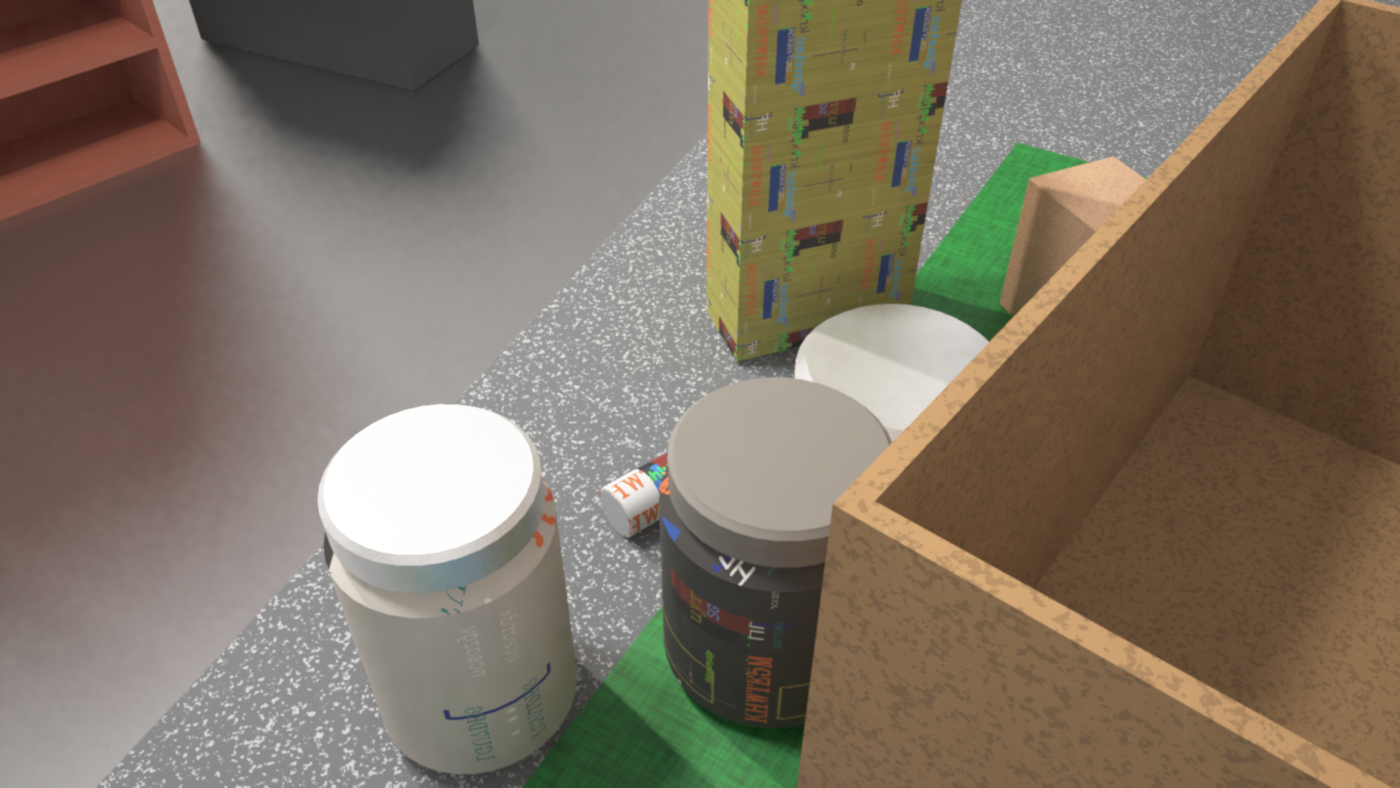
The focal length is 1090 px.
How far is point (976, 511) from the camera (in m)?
0.266
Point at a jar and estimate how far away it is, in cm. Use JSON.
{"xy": [755, 539], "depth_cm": 29.0}
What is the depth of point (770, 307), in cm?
47.2
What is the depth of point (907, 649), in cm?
20.6
